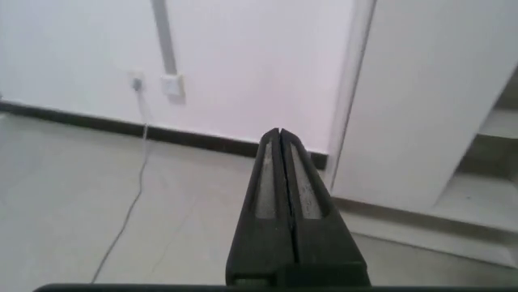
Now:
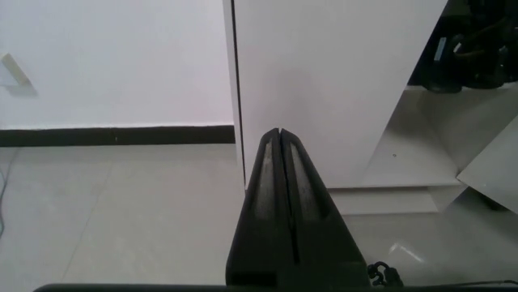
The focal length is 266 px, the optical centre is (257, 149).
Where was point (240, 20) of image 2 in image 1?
[370, 66]
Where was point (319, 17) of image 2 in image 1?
[423, 70]
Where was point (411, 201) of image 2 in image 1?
[484, 251]
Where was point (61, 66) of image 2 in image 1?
[211, 87]
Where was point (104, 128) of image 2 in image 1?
[221, 137]
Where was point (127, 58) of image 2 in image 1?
[258, 88]
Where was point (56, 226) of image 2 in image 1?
[176, 199]
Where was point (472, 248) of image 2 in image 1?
out of view
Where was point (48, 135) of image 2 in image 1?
[180, 135]
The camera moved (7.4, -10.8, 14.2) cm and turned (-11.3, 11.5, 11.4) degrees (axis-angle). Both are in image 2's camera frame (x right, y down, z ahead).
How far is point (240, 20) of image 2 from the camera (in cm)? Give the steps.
Match in image 1: (370, 66)
Lens distortion: small
Without the rotation = (370, 66) rotated by (11.3, -11.5, -11.4) degrees = (295, -6)
Disparity in x = 295 - 240 = 55 px
Pixels from centre = 295 - 257 = 38 px
Depth = (focal length * move right - pixels from centre * move ahead) / disparity = (266 * 7.4 - 38 * 14.2) / 55 = (1968.4 - 539.6) / 55 = 1428.8 / 55 = 26.0 cm
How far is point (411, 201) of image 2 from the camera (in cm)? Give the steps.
Match in image 1: (484, 251)
Lens distortion: small
Without the rotation = (484, 251) rotated by (11.3, -11.5, -11.4) degrees = (406, 152)
Disparity in y = 152 - 201 = -49 px
Pixels from centre = 152 - 149 = 3 px
Depth = (focal length * move down - pixels from centre * move ahead) / disparity = (266 * (-10.8) - 3 * 14.2) / (-49) = (-2872.8 - 42.6) / (-49) = -2915.4 / (-49) = 59.5 cm
